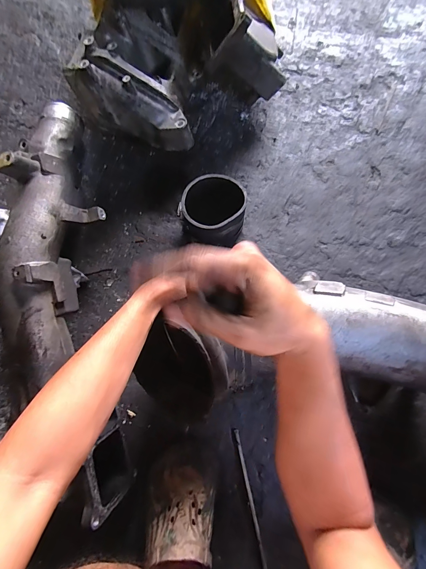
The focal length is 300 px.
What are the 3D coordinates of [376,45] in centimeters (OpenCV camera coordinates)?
(42.8, -62.6, 78.5)

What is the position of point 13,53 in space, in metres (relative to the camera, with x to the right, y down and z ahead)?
(-0.529, -0.612, 0.795)

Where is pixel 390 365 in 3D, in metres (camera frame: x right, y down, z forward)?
(0.255, 0.117, 0.431)

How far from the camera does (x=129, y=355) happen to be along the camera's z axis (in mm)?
356

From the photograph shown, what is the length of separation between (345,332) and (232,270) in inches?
11.65

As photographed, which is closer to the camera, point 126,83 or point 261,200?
point 126,83

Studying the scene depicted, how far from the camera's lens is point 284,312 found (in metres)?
0.211

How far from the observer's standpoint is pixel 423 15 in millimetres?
826

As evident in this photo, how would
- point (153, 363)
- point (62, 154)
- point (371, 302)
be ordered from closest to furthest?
point (371, 302)
point (153, 363)
point (62, 154)

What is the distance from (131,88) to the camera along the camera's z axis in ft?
1.874

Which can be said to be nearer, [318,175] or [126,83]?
[126,83]

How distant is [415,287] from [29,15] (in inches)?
47.27

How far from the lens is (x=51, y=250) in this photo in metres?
0.505

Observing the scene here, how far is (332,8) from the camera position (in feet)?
2.730

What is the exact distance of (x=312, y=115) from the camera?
0.732 m

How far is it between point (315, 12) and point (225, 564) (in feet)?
4.227

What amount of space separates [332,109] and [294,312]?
72.3 centimetres

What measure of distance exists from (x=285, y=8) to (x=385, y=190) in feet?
1.982

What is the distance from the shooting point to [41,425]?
0.271 metres

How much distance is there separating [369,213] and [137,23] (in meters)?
0.622

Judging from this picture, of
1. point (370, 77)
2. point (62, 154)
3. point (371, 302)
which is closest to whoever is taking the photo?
point (371, 302)

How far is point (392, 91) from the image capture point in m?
0.745

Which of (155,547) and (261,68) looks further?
(261,68)
